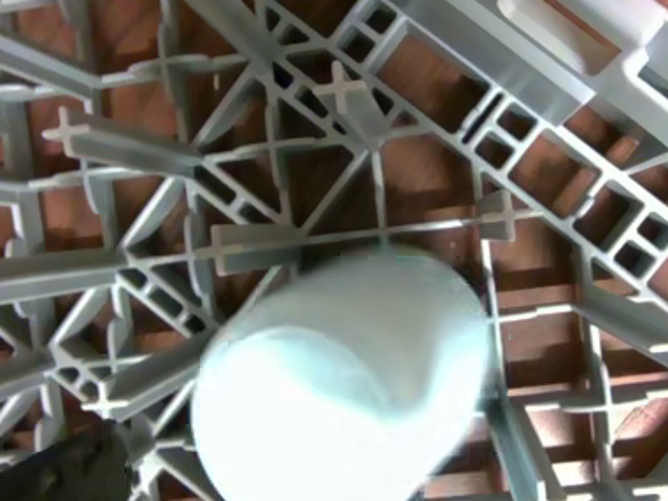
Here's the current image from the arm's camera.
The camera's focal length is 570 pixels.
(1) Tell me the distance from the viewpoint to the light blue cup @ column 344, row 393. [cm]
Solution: 12.2 cm
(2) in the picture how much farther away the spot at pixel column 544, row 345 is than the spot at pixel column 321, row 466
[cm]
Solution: 10.1 cm
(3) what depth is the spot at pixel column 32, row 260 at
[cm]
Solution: 19.2 cm
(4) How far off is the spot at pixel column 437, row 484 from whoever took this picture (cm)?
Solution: 23.4 cm
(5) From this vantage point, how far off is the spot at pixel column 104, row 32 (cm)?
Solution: 24.7 cm
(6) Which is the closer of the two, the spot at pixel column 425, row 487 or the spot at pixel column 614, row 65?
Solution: The spot at pixel column 614, row 65
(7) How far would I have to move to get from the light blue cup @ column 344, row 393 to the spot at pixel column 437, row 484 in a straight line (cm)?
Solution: 13.8 cm
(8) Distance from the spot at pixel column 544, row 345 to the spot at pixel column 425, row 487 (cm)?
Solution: 7.7 cm
